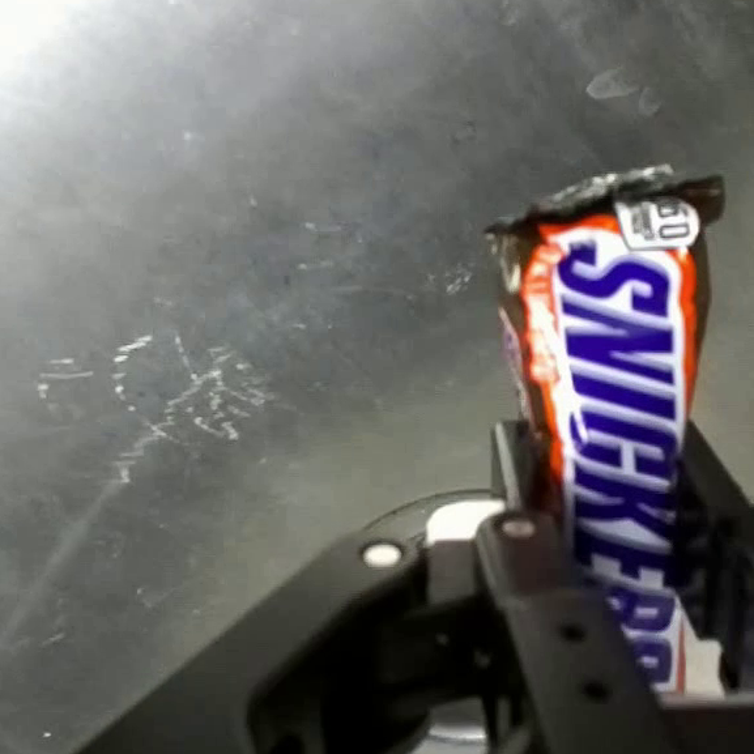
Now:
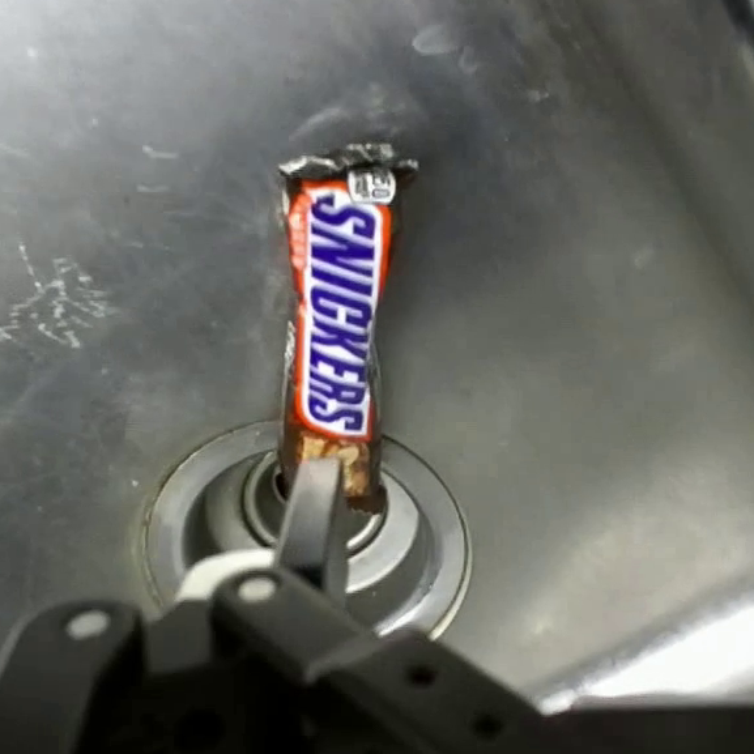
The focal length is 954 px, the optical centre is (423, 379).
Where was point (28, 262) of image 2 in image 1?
[183, 353]
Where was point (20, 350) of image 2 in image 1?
[175, 448]
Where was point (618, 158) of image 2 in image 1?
out of view
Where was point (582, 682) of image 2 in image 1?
out of view
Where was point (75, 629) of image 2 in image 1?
on the gripper
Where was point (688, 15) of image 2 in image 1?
out of view
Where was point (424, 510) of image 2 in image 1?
hidden
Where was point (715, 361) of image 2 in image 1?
out of view
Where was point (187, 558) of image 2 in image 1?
hidden
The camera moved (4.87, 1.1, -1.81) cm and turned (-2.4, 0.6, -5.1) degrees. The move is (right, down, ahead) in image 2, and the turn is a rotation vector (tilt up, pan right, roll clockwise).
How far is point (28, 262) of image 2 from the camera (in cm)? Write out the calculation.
In image 1: (183, 353)
Lens distortion: small
Corrected for the turn = (183, 353) rotated by (2.4, -0.6, 5.1) degrees = (177, 291)
Disparity in x = 177 - 28 = 149 px
Pixels from centre = 177 - 423 = -246 px
Depth = (focal length * move right - pixels from centre * move ahead) / disparity = (954 * 4.87 - (-246) * (-1.81)) / 149 = (4645.98 - 445.26) / 149 = 4200.72 / 149 = 28.2 cm
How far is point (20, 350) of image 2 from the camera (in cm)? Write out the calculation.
In image 1: (175, 448)
Lens distortion: small
Corrected for the turn = (175, 448) rotated by (2.4, -0.6, 5.1) degrees = (161, 385)
Disparity in x = 161 - 20 = 141 px
Pixels from centre = 161 - 423 = -262 px
Depth = (focal length * move right - pixels from centre * move ahead) / disparity = (954 * 4.87 - (-262) * (-1.81)) / 141 = (4645.98 - 474.22) / 141 = 4171.76 / 141 = 29.6 cm
